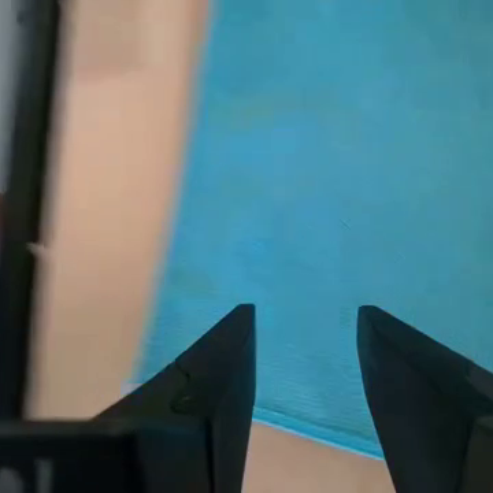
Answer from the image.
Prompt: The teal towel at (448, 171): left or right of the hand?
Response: The answer is right.

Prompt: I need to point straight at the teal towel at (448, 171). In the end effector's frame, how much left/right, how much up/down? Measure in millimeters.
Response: Go 49 millimeters right and 27 millimeters up.

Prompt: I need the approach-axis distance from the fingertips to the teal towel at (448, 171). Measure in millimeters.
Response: I'd say 53 millimeters.

